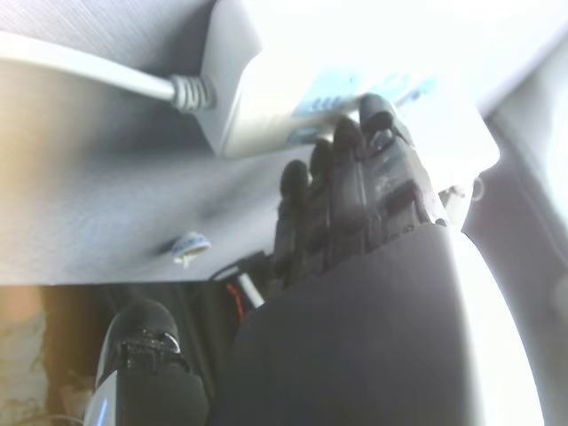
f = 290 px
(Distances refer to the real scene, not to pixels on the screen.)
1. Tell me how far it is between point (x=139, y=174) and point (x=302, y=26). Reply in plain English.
Point (x=302, y=26) lies at a distance from point (x=139, y=174) of about 13.4 cm.
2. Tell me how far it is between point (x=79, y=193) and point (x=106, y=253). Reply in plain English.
Point (x=106, y=253) lies at a distance from point (x=79, y=193) of about 11.7 cm.
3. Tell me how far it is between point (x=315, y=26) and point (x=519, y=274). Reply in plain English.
Point (x=519, y=274) lies at a distance from point (x=315, y=26) of about 64.1 cm.
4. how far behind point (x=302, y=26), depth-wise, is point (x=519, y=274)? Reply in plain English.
Relative to point (x=302, y=26), point (x=519, y=274) is further back by 46.1 cm.
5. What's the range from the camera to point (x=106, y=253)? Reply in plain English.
The distance from the camera to point (x=106, y=253) is 26.6 cm.
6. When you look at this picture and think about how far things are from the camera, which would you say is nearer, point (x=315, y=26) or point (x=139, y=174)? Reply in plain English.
Checking point (x=315, y=26) against point (x=139, y=174), the one with less depth is point (x=315, y=26).
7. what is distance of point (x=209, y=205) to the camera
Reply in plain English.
Measured from the camera, point (x=209, y=205) is 28.2 cm away.
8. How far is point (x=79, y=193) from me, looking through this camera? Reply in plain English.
Seen from the camera, point (x=79, y=193) lies at a depth of 16.9 cm.
